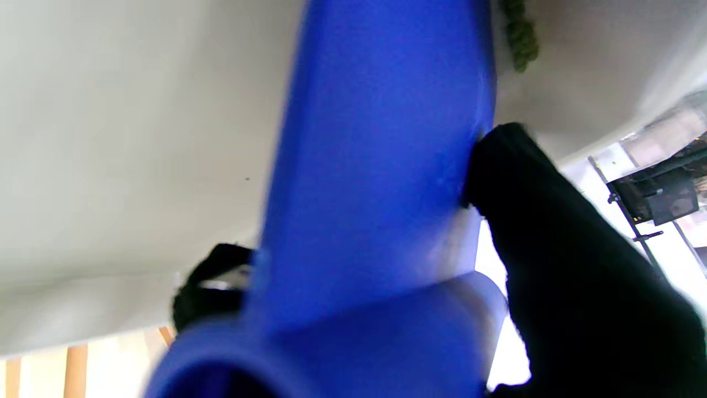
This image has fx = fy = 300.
Input: Is point (160, 254) nearer the camera than point (229, 119), or is it the reverse?
Output: point (229, 119)
Input: Is point (137, 355) nearer the camera than point (221, 239), or is it the reverse?
Output: point (221, 239)
Input: Point (78, 38) from point (160, 254), distance, in centimeters? Leave out the unit.
Output: 16.2
